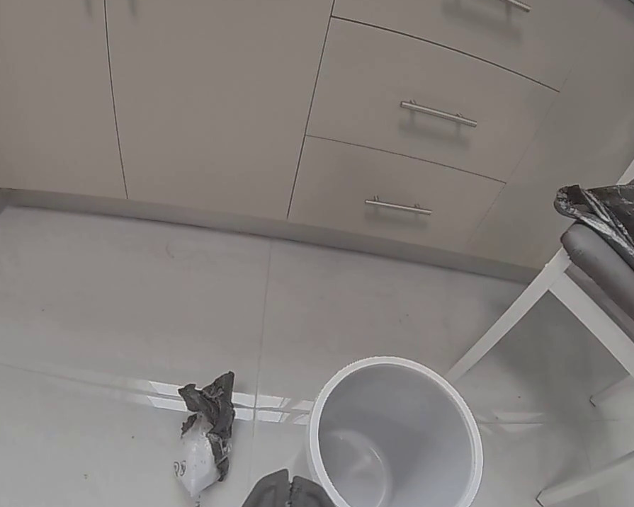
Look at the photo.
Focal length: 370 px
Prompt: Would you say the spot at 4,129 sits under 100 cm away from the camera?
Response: yep

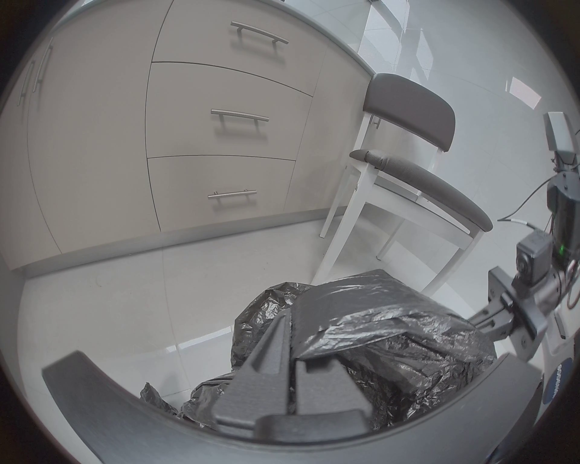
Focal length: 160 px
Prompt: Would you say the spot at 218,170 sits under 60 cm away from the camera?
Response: yep

